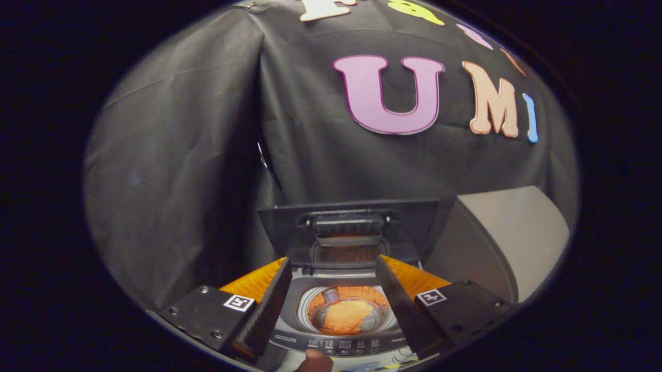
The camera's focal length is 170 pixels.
Prompt: Estimate depth: the spot at (x=379, y=241).
A. 26.3 inches B. 13.0 inches
Response: B

Prompt: Tell me how far into the scene the spot at (x=435, y=176) sits, measured from the camera.
A. 57.1 inches B. 11.7 inches C. 33.6 inches D. 19.8 inches
Response: D

Prompt: The spot at (x=302, y=93) is how far from the camera?
A. 8.8 inches B. 5.0 inches C. 15.7 inches
Response: C

Prompt: please estimate depth for the spot at (x=346, y=269)
A. 7.3 inches B. 14.7 inches
Response: B

Prompt: Going by depth from the camera, is the spot at (x=440, y=119) the nearer one relative to the spot at (x=433, y=172)?
A. Yes B. No
Response: A

Prompt: Would you say the spot at (x=200, y=130) sits under 5 inches away from the camera?
A. No B. Yes
Response: A

